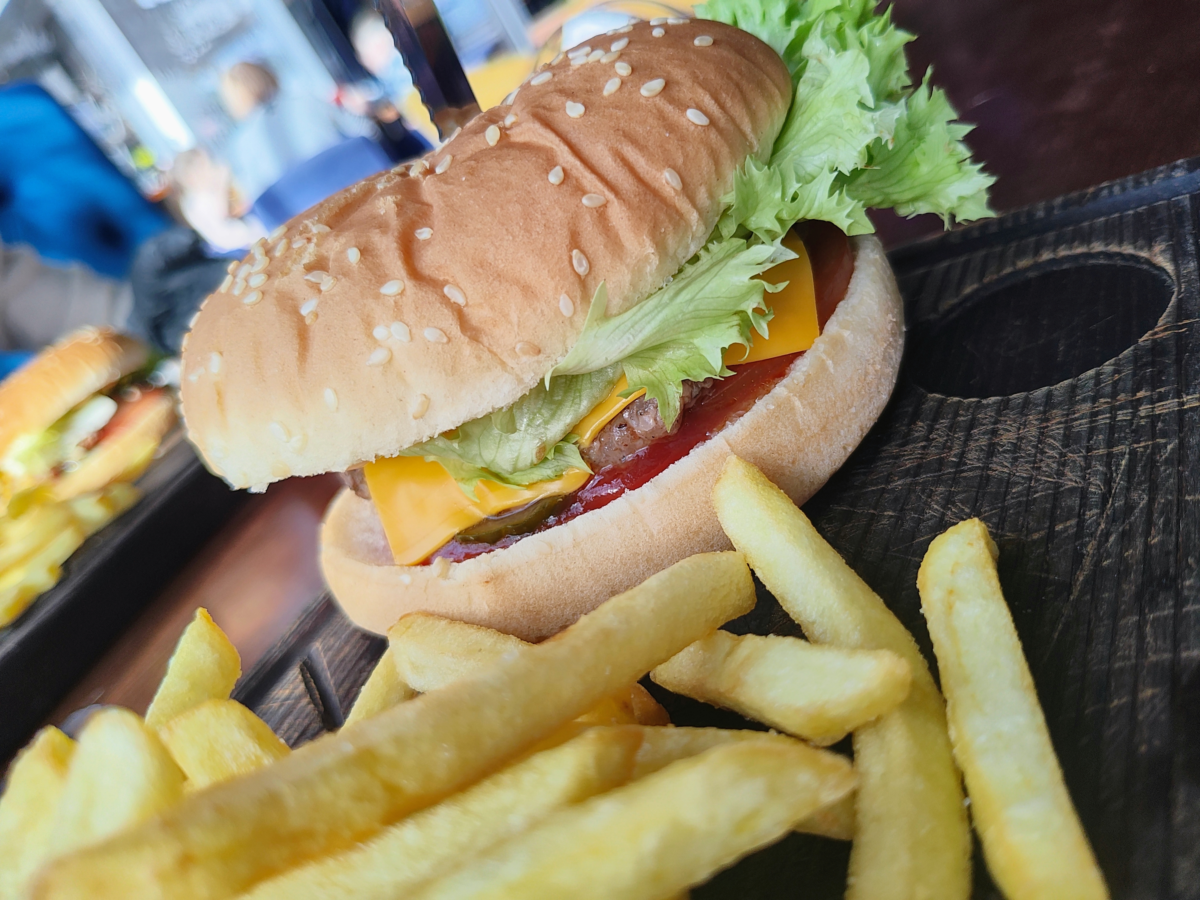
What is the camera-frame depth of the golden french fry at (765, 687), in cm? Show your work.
Edges: (653, 669), (897, 704)
True size across the view ≈ 2.8 cm
Size in pixels = √((897 − 653)² + (704 − 669)²) = 246 px
Focal length ≈ 870 px
Distance from the camera = focal length × true size ÷ size in pixels = 870 × 2.8 ÷ 246 = 9.9 cm
